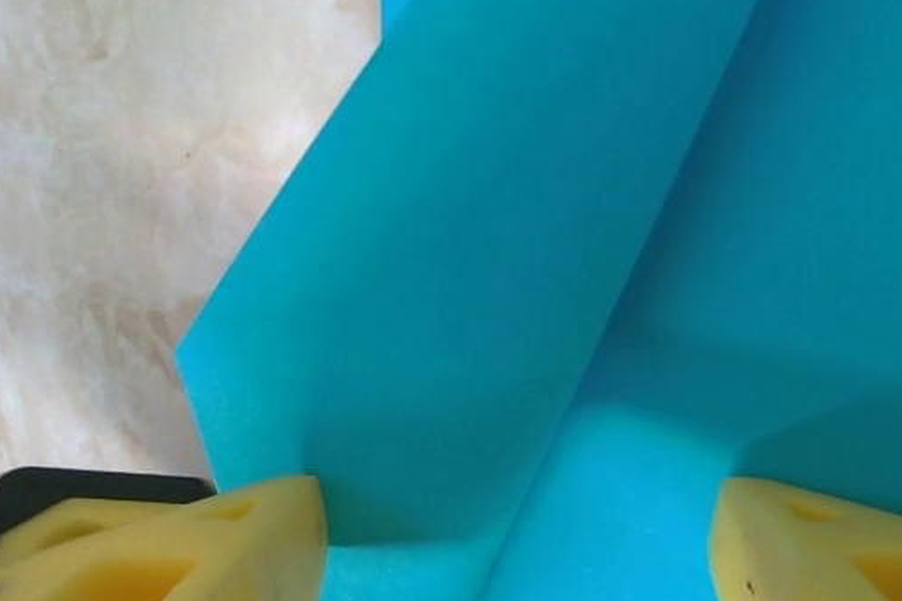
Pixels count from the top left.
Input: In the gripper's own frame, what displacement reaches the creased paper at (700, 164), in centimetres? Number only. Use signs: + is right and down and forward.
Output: +2, -4, +1
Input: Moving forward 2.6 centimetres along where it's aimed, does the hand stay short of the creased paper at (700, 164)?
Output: no
